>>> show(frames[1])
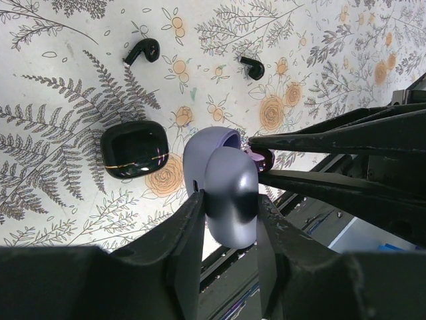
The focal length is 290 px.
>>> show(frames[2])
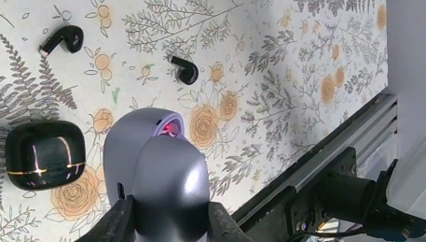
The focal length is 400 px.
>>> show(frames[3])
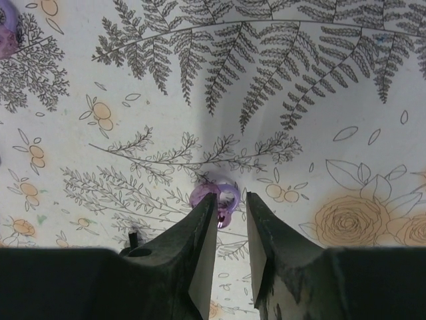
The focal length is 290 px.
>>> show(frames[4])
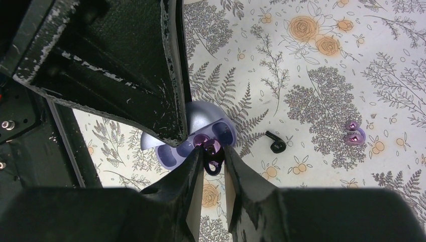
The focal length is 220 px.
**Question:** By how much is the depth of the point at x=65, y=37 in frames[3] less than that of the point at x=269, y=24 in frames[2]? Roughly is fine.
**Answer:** 13 in

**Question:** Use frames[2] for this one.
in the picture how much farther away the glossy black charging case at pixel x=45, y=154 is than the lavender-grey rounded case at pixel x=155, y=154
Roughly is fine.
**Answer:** 4 in

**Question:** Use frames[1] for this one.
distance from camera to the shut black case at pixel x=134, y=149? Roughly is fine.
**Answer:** 9 in

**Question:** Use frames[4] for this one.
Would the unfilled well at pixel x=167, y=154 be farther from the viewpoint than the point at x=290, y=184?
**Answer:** nope

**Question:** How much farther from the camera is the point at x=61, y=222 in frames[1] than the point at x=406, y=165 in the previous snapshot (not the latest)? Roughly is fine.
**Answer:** 4 in

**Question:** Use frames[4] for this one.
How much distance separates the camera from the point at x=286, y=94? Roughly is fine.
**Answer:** 11 in

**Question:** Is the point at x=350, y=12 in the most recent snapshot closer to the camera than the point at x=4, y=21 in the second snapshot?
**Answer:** nope

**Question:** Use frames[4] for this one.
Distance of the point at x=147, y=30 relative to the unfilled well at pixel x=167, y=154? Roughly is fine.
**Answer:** 4 in

